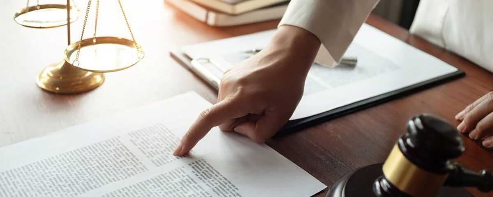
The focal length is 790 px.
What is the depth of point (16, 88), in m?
0.850
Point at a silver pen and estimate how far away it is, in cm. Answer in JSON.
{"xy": [343, 59], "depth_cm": 96.2}
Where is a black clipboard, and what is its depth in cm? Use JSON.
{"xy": [327, 114], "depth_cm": 84.6}
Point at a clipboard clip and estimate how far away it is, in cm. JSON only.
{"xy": [207, 70], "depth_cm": 90.2}
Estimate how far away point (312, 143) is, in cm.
80.7
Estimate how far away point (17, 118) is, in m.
0.801
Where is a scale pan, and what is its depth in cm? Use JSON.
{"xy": [103, 54], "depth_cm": 81.4}
